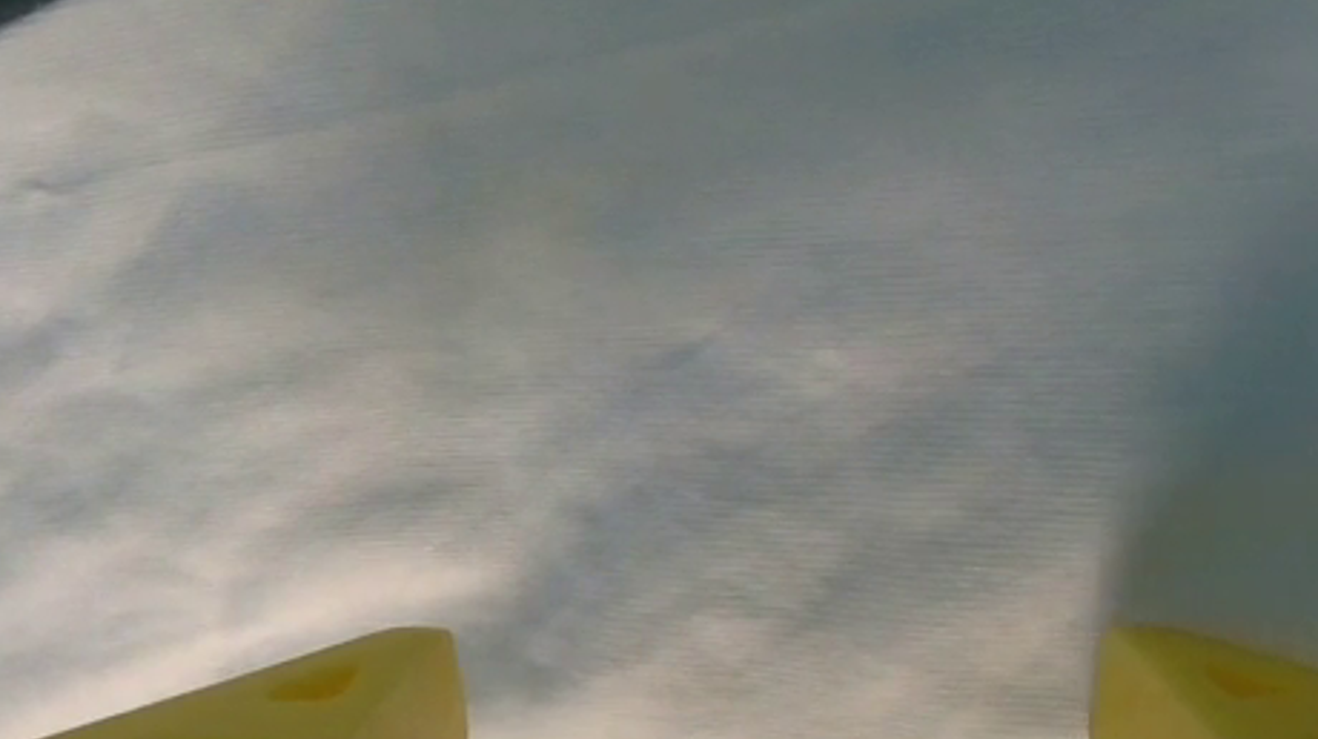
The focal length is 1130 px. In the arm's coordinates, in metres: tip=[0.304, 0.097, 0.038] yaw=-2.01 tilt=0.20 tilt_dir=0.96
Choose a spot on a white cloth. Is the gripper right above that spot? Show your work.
White cloth: at (866, 124)
Spot straight below the gripper: (826, 488)
Gap right in the picture ~ 0.003 m
Gap up in the picture ~ 0.040 m
Picture right, in the arm's axes = (cos(yaw), sin(yaw)) = (cos(-2.01), sin(-2.01)) = (-0.425, -0.905)
Picture up, in the arm's axes = (-sin(yaw), cos(yaw)) = (0.905, -0.425)
Move = gap right * picture right + gap up * picture up = 0.003 * (-0.425, -0.905) + 0.040 * (0.905, -0.425) = (0.035, -0.020) m
New position = tip + move = (0.304, 0.097) + (0.035, -0.020) = (0.339, 0.077) m
Distance to move = sqrt(0.035**2 + (-0.020)**2) = 0.040 m
Lined up (within 0.02 m)? 0.040 >= 0.02, so no
